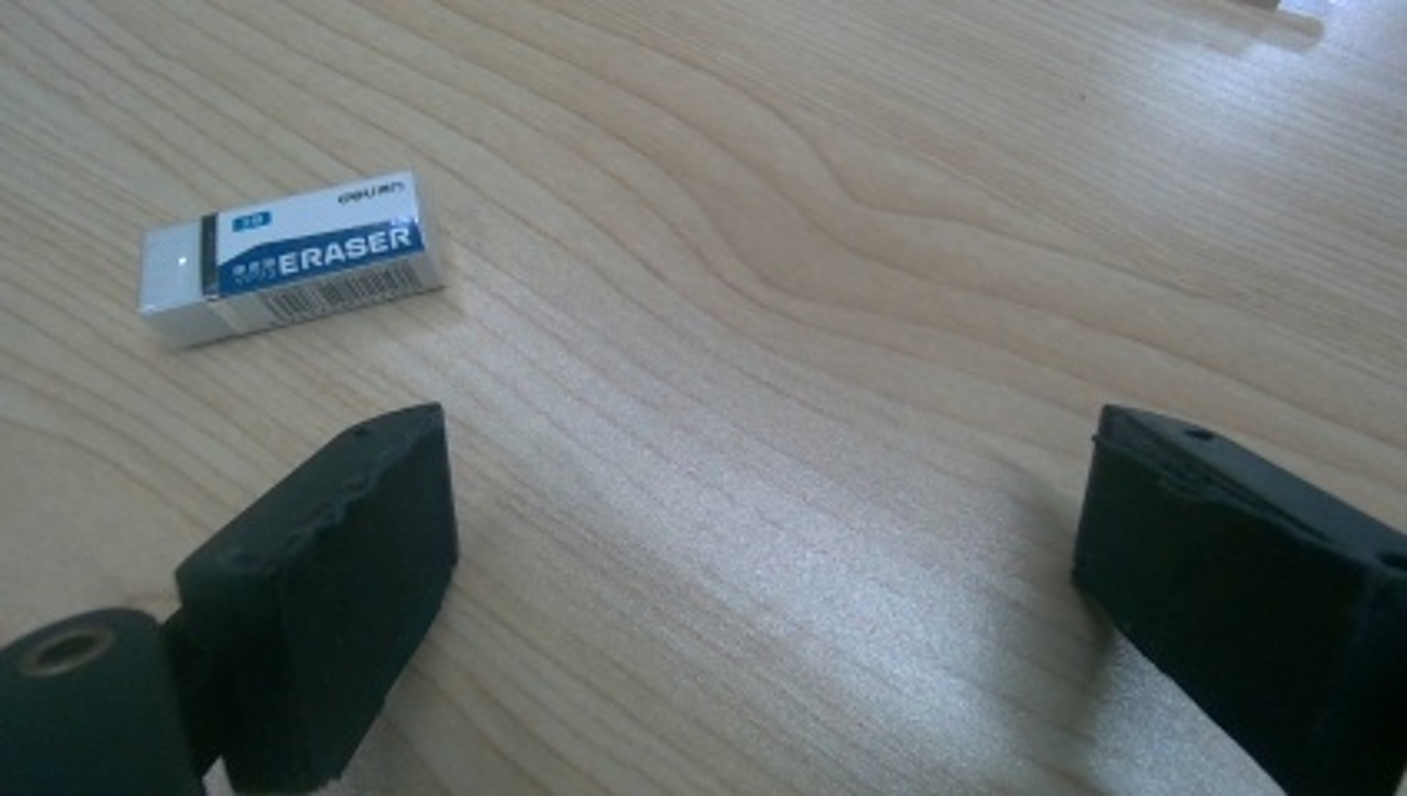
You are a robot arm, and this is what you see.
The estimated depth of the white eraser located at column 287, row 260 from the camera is 11.1cm.
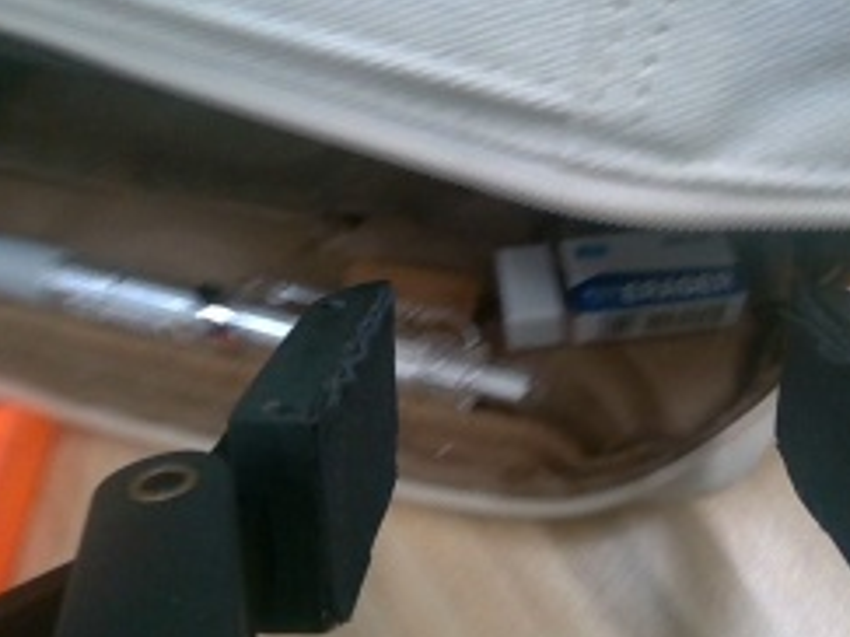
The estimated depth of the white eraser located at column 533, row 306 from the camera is 13.8cm.
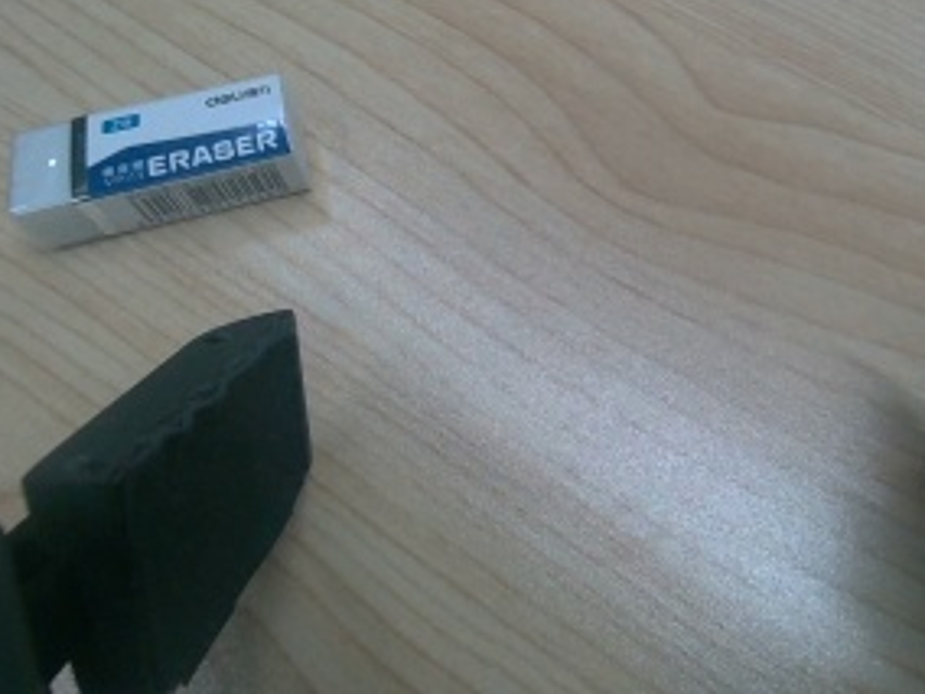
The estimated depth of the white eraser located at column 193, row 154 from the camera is 11.1cm.
